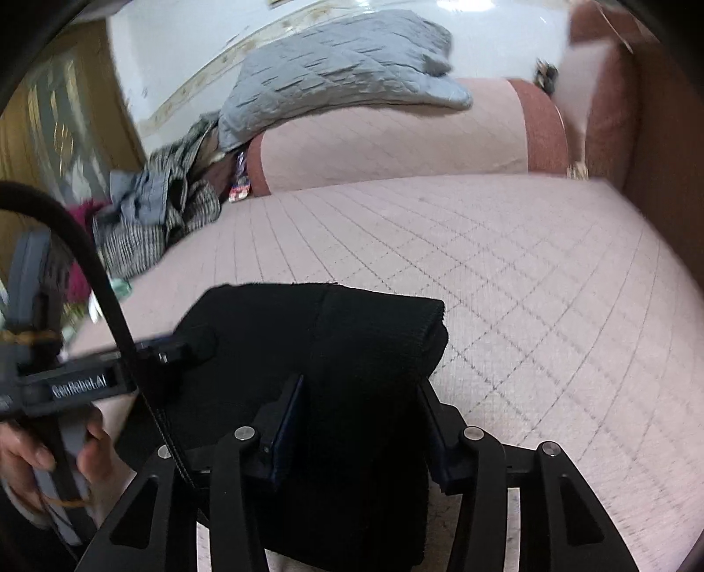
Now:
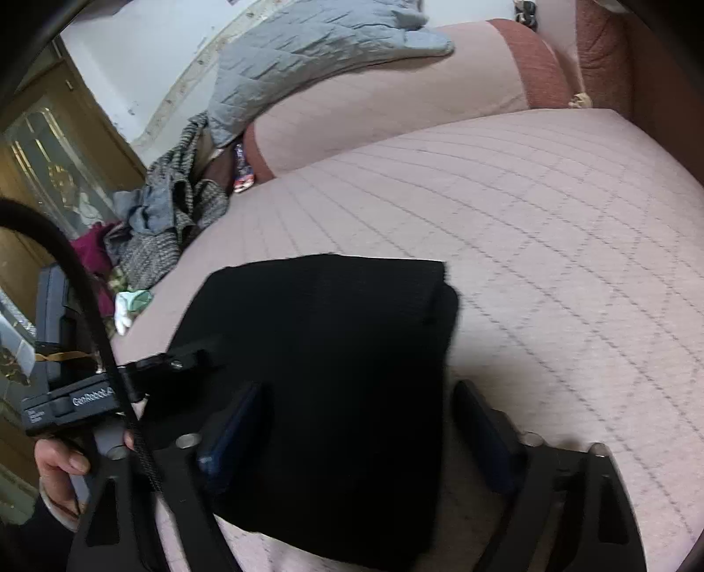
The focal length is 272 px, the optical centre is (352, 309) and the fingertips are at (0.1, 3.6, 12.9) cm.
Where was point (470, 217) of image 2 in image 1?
[465, 276]
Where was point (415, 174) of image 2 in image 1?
[415, 223]
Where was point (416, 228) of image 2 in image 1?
[414, 278]
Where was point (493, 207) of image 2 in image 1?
[486, 270]
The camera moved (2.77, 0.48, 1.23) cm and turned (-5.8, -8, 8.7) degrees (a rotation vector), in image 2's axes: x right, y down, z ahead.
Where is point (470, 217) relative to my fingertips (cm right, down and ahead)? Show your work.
Same point in image 1: (465, 276)
Lens distortion: too large to triangulate
Depth by eye ~ 18.4 cm
Right of the camera ~ 9.0 cm
Down from the camera ~ -7.0 cm
Offset = (right, down, depth) - fingertips = (9.0, -7.0, 18.4) - (0.1, 3.6, 12.9) = (8.9, -10.6, 5.5) cm
Between the fingers? no
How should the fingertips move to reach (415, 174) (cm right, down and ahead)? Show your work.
Same point in image 1: (415, 223)
Lens distortion: too large to triangulate
Depth by eye ~ 27.0 cm
Right of the camera ~ 7.0 cm
Down from the camera ~ -15.1 cm
Offset = (right, down, depth) - fingertips = (7.0, -15.1, 27.0) - (0.1, 3.6, 12.9) = (6.9, -18.7, 14.1) cm
Between the fingers? no
